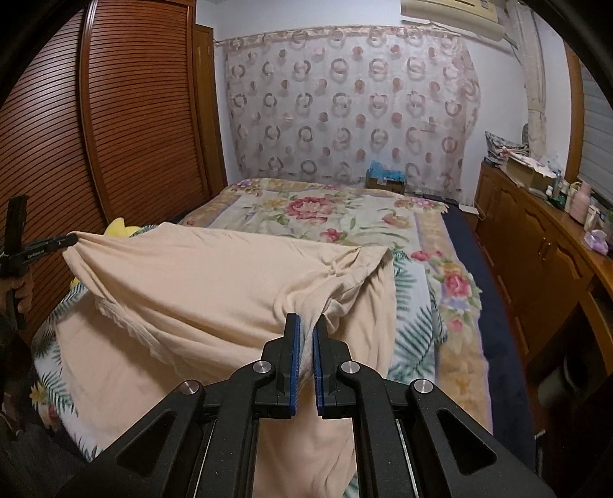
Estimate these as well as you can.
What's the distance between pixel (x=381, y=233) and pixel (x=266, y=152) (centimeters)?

I'd say 150.8 cm.

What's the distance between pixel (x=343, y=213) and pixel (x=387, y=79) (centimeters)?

I'd say 128.6 cm.

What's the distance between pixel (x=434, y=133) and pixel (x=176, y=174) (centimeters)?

I'd say 190.1 cm.

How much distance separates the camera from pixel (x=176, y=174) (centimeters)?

Its depth is about 105.2 cm.

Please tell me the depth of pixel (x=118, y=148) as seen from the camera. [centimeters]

Roughly 67.4 cm from the viewpoint.

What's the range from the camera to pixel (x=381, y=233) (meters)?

I'd estimate 1.119 m.

